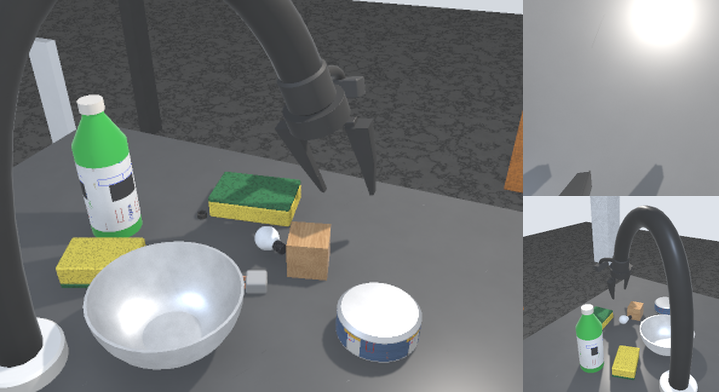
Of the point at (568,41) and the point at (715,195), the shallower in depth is the point at (568,41).
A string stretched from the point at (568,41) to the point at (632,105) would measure 2.0 inches.
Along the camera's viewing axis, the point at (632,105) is 6.5 inches out.
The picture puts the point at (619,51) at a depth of 6.3 inches.
